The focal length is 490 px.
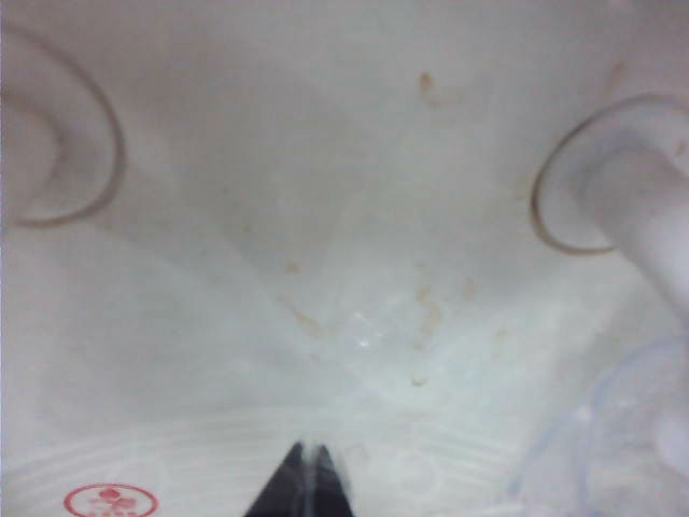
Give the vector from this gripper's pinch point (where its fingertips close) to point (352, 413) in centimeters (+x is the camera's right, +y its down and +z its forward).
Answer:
(0.9, 0.1, 3.1)

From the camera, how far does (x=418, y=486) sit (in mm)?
156

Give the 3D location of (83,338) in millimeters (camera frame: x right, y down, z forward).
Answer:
(-53, 15, 96)

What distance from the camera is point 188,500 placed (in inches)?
5.53

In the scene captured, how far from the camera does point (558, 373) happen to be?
0.127m

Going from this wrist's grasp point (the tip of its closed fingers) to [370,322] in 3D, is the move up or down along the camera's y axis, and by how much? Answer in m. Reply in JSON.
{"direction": "up", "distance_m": 0.024}

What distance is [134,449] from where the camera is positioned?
12.3cm

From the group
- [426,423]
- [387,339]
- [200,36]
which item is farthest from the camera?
[426,423]

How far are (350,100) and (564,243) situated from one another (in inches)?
2.09

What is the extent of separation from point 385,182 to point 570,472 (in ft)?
0.430

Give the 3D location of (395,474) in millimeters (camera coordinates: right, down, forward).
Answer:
(13, 65, 150)

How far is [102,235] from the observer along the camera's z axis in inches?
3.23

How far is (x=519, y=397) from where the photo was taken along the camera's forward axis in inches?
5.18

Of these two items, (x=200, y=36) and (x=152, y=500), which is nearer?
(x=200, y=36)

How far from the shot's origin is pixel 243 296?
0.095m

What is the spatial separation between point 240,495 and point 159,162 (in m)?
0.106

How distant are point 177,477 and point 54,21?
4.50 inches

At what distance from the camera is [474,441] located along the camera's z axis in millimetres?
144

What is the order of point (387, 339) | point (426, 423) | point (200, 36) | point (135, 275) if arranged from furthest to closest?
point (426, 423) > point (387, 339) > point (135, 275) > point (200, 36)

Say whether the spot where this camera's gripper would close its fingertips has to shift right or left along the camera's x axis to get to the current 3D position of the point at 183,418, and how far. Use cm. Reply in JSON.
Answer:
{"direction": "left", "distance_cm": 3.1}

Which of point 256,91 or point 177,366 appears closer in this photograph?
point 256,91

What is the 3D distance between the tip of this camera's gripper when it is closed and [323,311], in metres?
0.028

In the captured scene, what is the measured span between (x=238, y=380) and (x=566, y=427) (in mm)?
97

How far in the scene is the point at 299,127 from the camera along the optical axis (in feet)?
0.248

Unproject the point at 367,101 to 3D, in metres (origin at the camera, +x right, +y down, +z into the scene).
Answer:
(0.002, -0.024, 0.075)

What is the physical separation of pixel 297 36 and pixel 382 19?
1.2 cm

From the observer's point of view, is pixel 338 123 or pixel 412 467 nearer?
pixel 338 123
